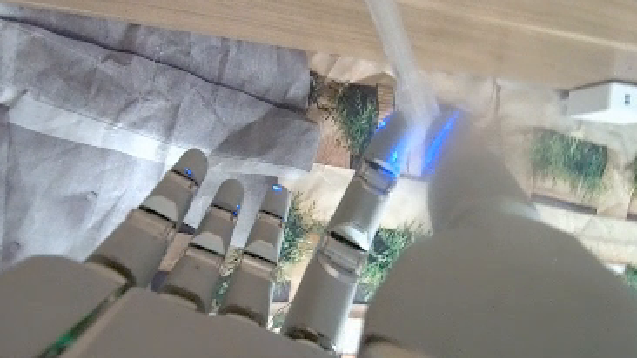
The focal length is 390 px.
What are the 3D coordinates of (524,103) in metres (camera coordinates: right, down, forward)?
(0.359, -0.119, 0.755)

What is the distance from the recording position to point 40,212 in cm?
43.2

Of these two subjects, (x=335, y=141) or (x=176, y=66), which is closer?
(x=176, y=66)

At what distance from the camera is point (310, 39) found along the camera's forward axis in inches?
21.48

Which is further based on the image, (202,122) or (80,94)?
(202,122)

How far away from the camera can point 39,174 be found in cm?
43.3

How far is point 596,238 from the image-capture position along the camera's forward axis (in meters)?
0.82

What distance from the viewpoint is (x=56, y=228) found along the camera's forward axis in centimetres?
44.1

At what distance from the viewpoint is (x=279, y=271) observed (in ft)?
1.75

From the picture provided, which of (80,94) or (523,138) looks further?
(523,138)

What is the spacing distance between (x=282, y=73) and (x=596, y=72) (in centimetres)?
49.4

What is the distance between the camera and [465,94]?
2.298 ft

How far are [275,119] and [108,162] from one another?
232mm

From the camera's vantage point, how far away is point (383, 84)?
2.067ft

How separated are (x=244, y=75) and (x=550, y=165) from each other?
1.905ft

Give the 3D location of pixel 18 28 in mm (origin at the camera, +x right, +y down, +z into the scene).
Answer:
(-360, -166, 440)

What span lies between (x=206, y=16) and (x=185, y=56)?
6.8 cm
